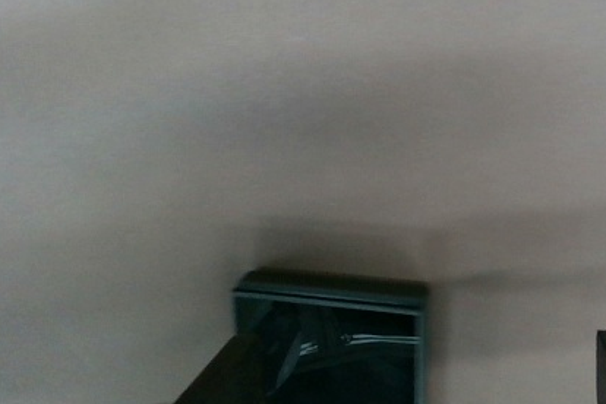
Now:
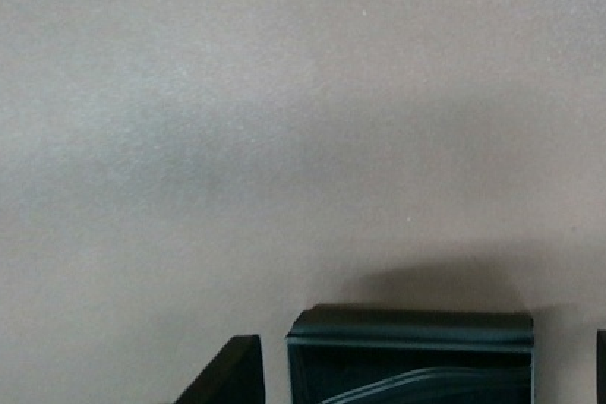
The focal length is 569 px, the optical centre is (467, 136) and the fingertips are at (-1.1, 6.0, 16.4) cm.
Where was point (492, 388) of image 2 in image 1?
[394, 341]
